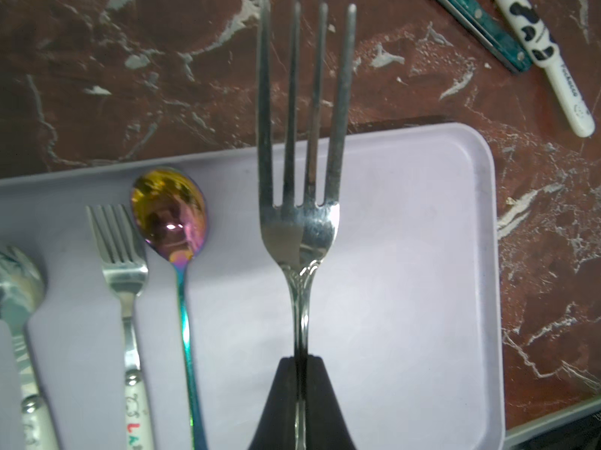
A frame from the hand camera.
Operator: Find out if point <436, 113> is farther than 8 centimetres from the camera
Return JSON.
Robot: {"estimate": true}
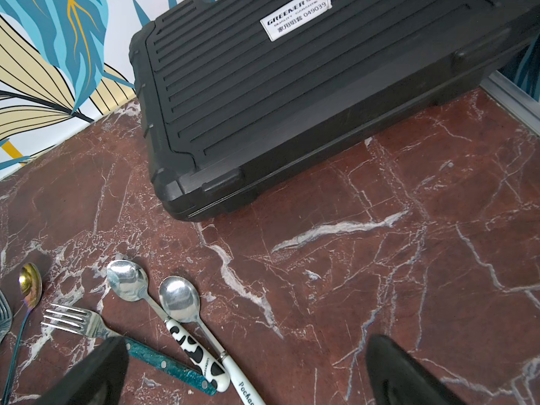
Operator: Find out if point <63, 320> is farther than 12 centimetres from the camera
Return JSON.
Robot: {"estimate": true}
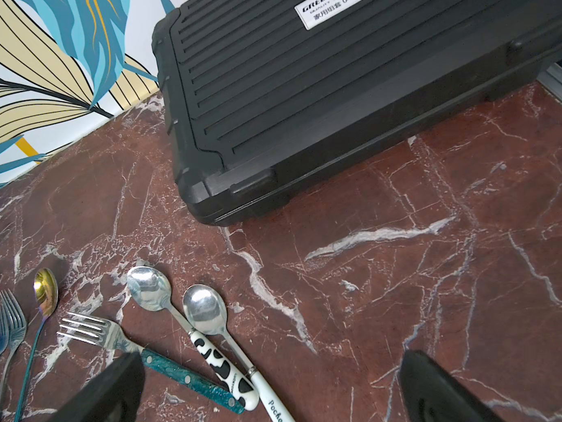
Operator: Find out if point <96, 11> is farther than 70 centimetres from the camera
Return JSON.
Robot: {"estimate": false}
